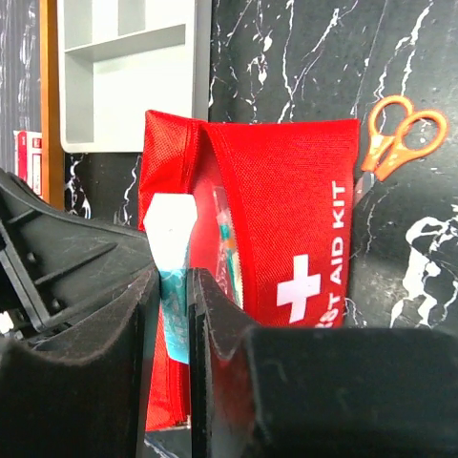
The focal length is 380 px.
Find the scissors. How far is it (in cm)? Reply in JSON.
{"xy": [388, 147], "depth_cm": 22.7}
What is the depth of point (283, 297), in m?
0.20
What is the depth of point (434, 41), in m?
0.21
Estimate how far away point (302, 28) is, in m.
0.25
